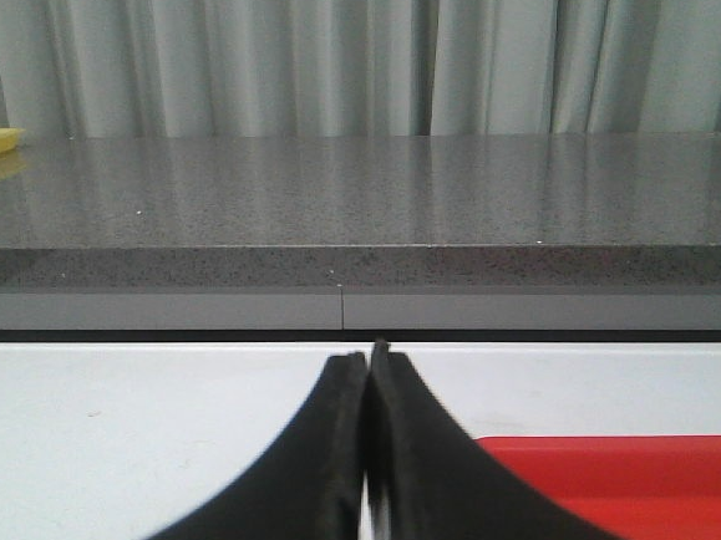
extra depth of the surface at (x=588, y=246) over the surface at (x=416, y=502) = 45.8 cm
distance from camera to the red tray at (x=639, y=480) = 37.6 cm
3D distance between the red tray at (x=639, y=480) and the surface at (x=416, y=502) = 36.0 cm
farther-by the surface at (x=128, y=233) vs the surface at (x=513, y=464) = 21.8 cm
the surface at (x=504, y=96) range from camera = 108.7 cm
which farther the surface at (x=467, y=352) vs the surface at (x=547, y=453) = the surface at (x=467, y=352)
